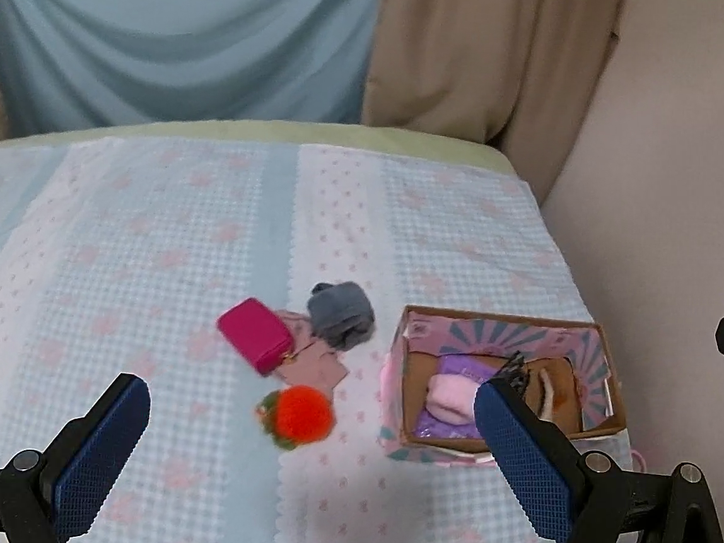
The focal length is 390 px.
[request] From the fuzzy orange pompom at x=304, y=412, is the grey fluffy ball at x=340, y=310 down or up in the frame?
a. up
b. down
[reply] a. up
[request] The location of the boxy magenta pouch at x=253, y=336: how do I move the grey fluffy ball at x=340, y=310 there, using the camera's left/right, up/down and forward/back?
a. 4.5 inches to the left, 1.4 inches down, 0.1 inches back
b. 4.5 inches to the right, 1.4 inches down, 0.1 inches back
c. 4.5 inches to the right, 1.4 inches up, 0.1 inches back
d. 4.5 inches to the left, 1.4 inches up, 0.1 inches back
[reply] a. 4.5 inches to the left, 1.4 inches down, 0.1 inches back
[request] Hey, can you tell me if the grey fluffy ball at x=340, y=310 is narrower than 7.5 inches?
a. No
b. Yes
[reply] b. Yes
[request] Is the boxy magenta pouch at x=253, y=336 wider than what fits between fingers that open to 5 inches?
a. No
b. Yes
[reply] a. No
